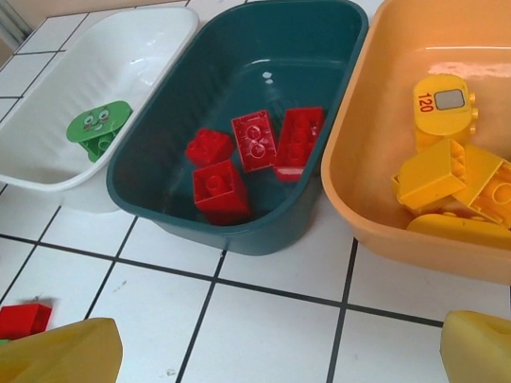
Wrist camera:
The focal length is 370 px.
> If only the right half of the picture were kept, would the part of the orange tray at (x=495, y=29) be cropped out?
No
> If the goal is to get the orange tray at (x=495, y=29) farther from the photo's vertical midline, should I tap its right or left side?
Left
